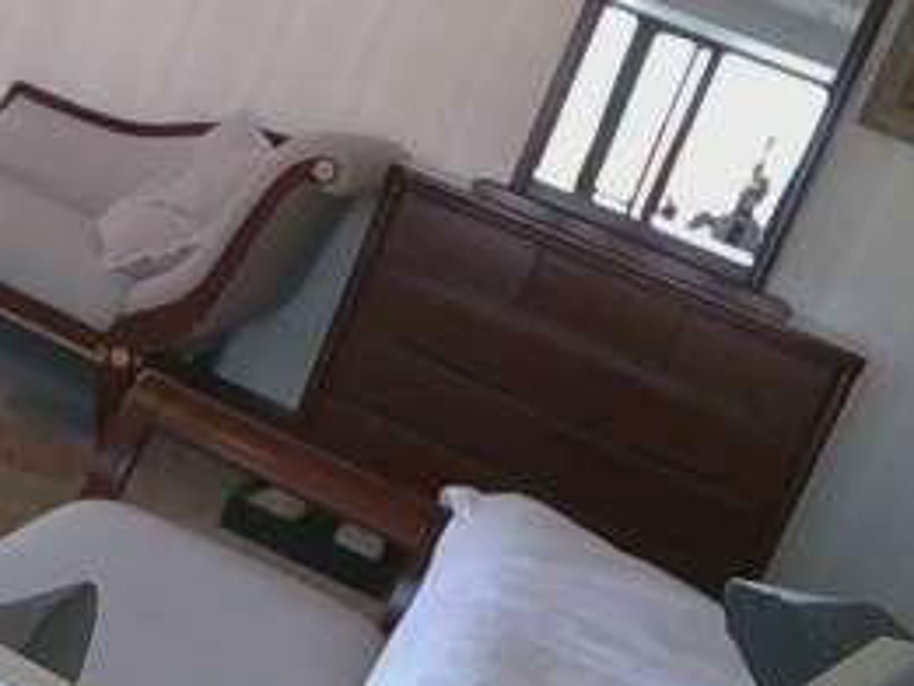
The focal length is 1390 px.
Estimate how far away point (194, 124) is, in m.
3.862
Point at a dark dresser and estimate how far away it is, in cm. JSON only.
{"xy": [523, 355], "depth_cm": 324.2}
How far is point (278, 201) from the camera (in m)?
3.058
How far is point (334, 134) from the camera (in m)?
3.117
